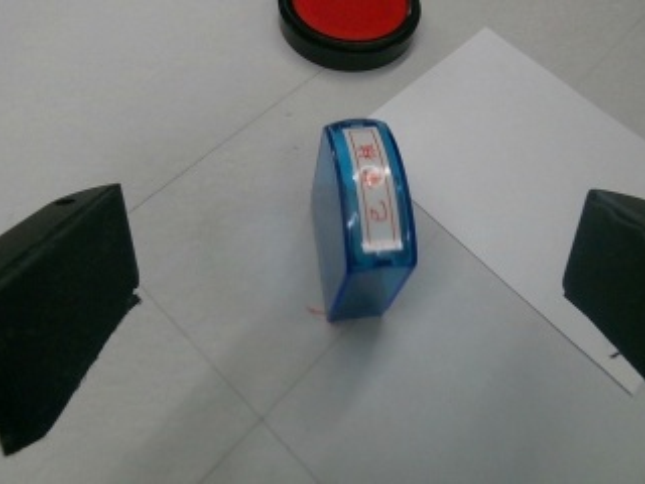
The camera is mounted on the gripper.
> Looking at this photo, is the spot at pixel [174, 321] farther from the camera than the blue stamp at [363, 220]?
Yes.
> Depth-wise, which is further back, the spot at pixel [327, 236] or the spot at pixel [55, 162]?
spot at pixel [55, 162]
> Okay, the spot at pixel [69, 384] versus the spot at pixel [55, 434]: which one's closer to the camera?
spot at pixel [69, 384]
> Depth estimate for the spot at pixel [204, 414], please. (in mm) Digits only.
140
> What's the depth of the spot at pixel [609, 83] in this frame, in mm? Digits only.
214
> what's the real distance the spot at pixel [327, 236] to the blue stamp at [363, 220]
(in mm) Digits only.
29
